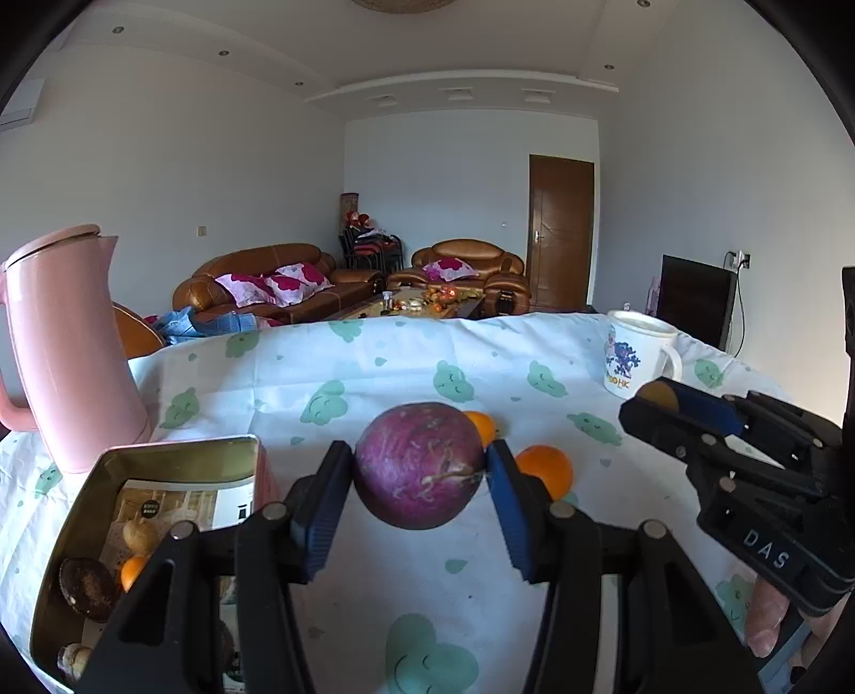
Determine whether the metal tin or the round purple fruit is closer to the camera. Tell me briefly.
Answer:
It looks like the round purple fruit is nearer.
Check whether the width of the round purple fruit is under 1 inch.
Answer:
Nope
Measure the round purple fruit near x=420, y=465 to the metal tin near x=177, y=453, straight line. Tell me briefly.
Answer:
That's roughly 8.2 inches.
